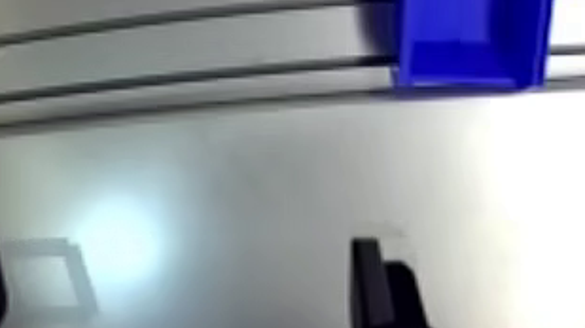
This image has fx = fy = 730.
Is the point at (298, 281) more distant from the camera than 30 cm?
[a] Yes
[b] No
Answer:
a
Estimate depth: the point at (267, 211).
[a] 61 cm
[b] 212 cm
[c] 114 cm
Answer:
a
At what distance from the camera does the point at (19, 114) appear?
[a] 59 cm
[b] 106 cm
Answer:
a
Would you say the point at (159, 186) sits under 30 cm away from the camera?
[a] Yes
[b] No
Answer:
b
